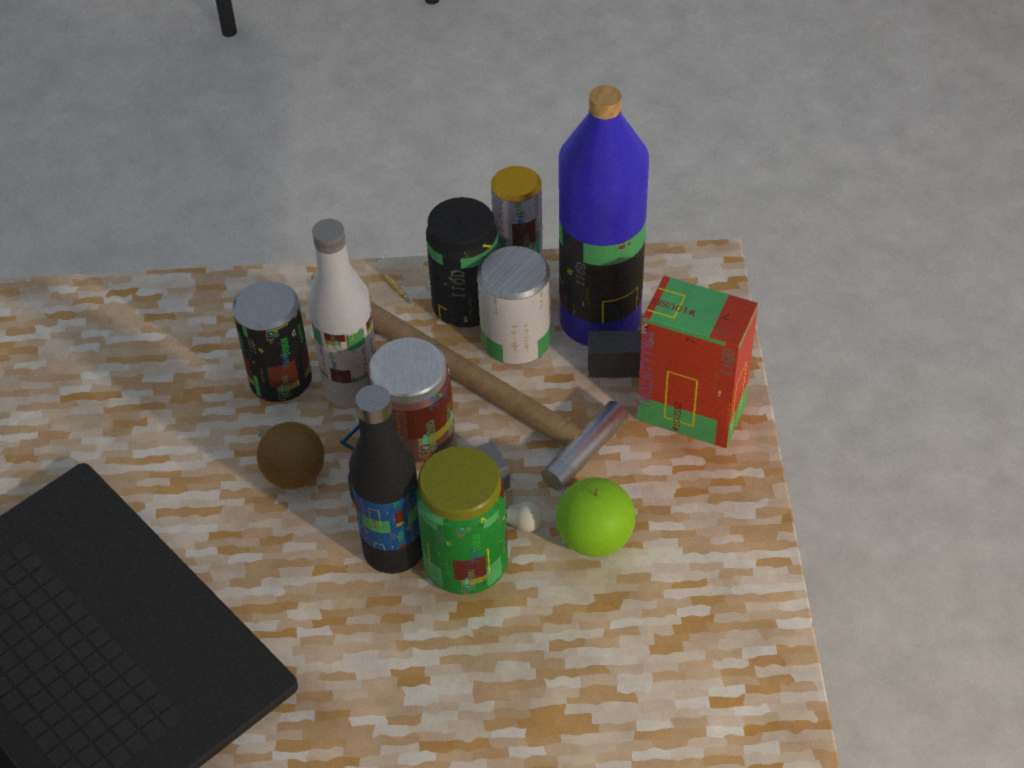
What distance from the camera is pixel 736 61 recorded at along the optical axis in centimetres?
305.6

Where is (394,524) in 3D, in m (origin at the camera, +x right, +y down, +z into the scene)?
(-0.108, 0.129, 1.574)

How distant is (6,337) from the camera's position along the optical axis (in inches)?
72.41

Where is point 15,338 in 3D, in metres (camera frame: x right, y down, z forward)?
(-0.534, -0.049, 1.838)

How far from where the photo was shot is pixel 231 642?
62.13 inches

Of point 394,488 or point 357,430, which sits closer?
point 394,488

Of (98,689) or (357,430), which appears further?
(357,430)

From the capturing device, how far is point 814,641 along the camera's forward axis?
5.175 ft

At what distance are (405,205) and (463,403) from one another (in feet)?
3.717

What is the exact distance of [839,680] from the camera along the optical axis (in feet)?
7.419

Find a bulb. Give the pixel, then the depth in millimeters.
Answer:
(524, 516), 1642 millimeters

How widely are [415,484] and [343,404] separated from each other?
0.230m

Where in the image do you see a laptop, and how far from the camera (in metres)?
[117, 641], 1.582 metres

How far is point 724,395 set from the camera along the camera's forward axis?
165.9cm

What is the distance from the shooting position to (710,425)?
5.586 ft

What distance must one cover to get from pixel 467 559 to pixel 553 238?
1.291m

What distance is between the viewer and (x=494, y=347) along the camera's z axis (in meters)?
1.782

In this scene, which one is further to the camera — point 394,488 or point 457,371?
point 457,371

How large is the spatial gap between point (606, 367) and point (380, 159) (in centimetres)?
124.8
